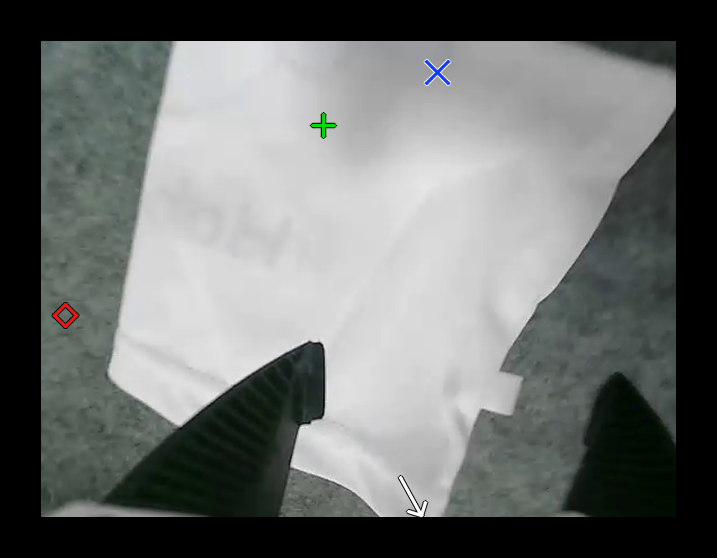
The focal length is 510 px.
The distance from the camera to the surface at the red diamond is 8.5 inches.
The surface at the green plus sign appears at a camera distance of 7.0 inches.
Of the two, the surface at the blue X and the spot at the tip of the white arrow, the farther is the spot at the tip of the white arrow.
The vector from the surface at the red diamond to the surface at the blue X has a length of 7.0 inches.
